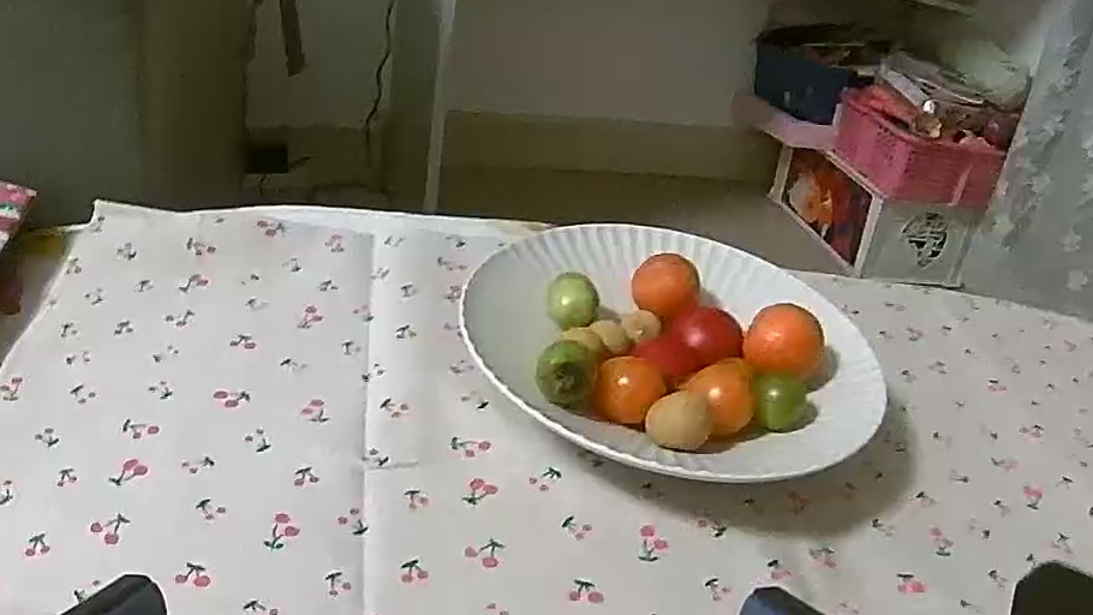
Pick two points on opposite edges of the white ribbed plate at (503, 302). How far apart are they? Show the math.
Real span ≈ 21.0 cm
Opposite edges: (465, 288), (882, 419)
Apparent span = √((882 − 465)² + (419 − 288)²) = 437 px
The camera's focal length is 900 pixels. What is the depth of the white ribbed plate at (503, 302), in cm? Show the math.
Distance from the camera = focal length × real span / apparent span = 900 × 21.0 / 437 = 43.2 cm
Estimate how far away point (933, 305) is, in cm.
56.6
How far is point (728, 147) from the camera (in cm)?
154.5
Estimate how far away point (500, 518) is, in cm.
37.0
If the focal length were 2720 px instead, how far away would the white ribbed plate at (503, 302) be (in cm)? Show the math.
Distance from the camera = focal length × real span / apparent span = 2720 × 21.0 / 437 = 130.7 cm
